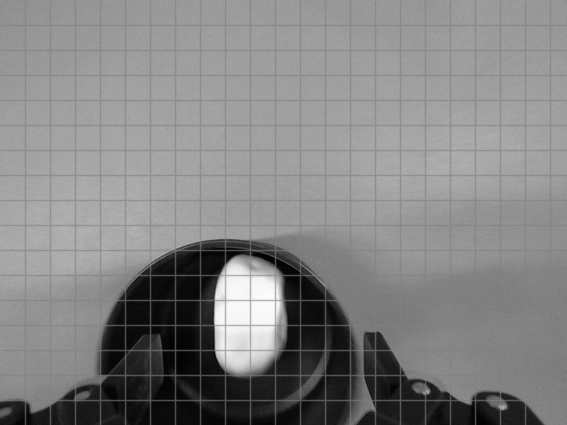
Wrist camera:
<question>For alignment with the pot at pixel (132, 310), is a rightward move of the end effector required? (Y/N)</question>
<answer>N</answer>
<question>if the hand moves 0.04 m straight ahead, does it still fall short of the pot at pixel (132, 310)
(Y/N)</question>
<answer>Y</answer>
